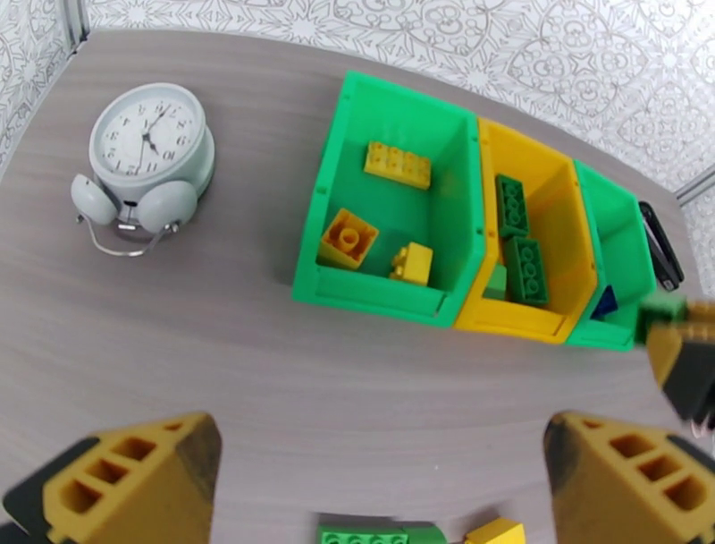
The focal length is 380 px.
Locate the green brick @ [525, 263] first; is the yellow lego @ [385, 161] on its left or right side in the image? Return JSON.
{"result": "left"}
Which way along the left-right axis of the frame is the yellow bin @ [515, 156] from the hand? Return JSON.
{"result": "right"}
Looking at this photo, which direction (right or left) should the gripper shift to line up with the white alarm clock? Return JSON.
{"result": "left"}
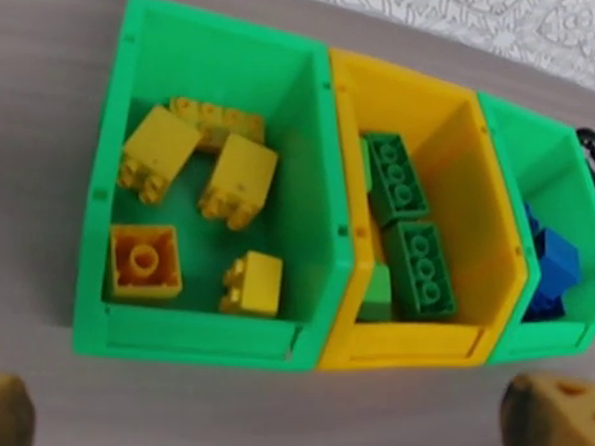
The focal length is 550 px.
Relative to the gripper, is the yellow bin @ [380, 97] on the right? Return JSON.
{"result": true}
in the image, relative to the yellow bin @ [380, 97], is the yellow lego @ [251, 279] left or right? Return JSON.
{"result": "left"}
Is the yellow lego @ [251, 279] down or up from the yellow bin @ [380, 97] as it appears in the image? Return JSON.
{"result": "down"}
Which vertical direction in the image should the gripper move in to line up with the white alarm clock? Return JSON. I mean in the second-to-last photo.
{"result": "up"}
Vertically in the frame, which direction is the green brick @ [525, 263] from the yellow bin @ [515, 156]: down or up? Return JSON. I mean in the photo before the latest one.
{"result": "down"}
